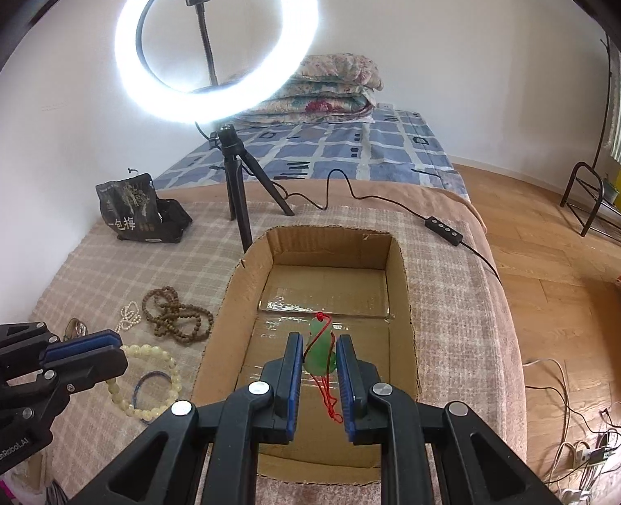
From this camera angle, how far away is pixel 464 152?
131.2cm

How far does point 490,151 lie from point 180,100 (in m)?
1.71

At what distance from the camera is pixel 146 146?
72.2 centimetres

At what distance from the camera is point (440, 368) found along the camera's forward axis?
21.9cm

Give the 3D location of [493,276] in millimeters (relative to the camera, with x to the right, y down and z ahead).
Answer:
(283, 30, 314)

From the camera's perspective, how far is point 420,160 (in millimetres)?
652

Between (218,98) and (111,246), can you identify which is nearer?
(218,98)

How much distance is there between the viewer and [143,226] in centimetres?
41.7

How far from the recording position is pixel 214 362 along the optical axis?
20.3 centimetres

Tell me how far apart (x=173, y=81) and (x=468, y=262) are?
3.776ft

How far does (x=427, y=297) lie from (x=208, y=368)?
260 mm

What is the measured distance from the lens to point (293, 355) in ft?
0.31

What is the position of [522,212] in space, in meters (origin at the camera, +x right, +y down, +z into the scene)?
(1.109, -0.239, 0.968)

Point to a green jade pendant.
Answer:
(318,349)

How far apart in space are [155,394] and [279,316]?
18.5 centimetres

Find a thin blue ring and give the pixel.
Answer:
(151,385)

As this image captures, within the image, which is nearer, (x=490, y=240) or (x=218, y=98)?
(x=218, y=98)

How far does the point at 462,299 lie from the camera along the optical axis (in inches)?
10.93

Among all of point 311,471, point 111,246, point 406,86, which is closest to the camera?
point 311,471

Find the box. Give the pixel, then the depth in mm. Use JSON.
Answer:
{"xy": [333, 243], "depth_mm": 315}
